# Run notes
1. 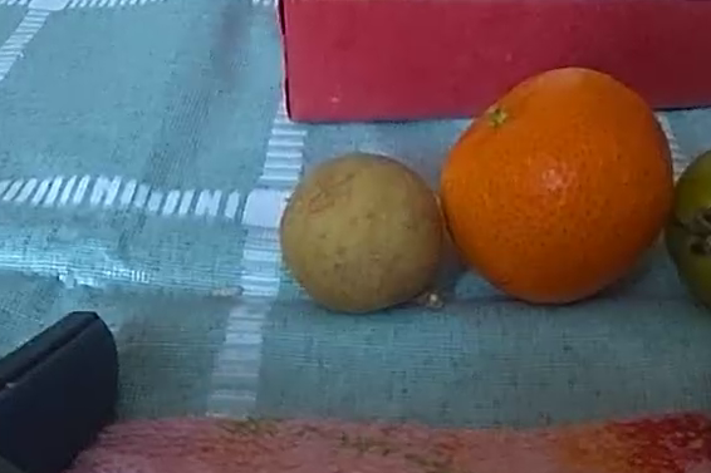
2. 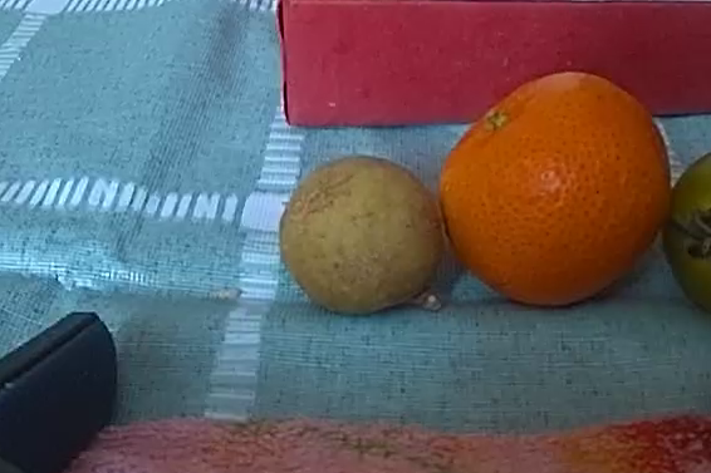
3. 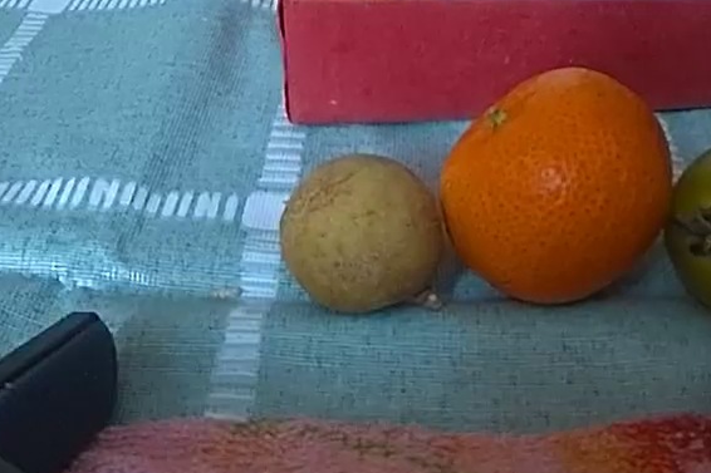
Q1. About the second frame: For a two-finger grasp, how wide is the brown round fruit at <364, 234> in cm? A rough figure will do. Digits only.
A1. 3

